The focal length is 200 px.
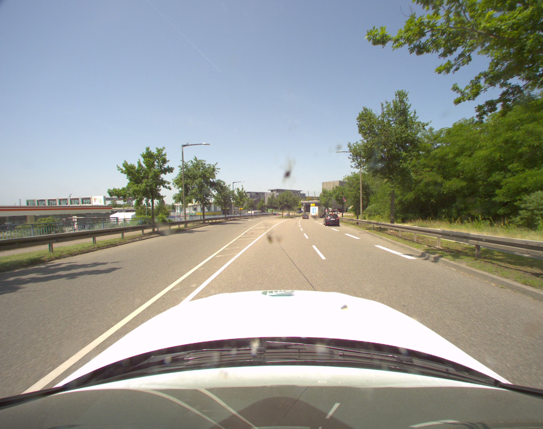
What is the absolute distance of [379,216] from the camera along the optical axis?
30.2 m

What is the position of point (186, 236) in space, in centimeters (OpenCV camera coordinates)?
(-620, 158, 1415)

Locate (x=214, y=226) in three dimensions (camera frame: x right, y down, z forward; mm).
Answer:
(-7601, 1589, 25353)

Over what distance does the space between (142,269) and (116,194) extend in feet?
32.8

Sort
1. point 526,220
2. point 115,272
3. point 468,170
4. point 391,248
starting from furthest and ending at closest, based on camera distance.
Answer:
point 468,170 → point 526,220 → point 391,248 → point 115,272

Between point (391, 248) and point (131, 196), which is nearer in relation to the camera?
point (391, 248)

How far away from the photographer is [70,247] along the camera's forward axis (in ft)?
30.8

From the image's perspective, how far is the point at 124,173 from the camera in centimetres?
1396

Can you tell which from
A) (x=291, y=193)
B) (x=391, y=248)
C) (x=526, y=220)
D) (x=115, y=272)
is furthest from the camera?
(x=291, y=193)

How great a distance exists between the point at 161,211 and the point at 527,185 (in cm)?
6315

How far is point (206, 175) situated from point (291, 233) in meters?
16.7

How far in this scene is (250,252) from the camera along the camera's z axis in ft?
27.0

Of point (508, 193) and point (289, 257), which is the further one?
point (508, 193)

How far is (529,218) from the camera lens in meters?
11.6

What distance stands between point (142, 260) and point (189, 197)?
20545 millimetres

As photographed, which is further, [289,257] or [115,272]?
[289,257]

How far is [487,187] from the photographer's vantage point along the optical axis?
15.8 m

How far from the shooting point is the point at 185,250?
888 centimetres

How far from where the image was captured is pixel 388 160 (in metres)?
14.2

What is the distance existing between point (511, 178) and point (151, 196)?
2382 cm

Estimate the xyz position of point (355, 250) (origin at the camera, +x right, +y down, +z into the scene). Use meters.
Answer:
(3.35, 1.52, 8.45)

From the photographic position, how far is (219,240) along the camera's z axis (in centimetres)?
1178

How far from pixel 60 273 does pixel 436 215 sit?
1126 inches
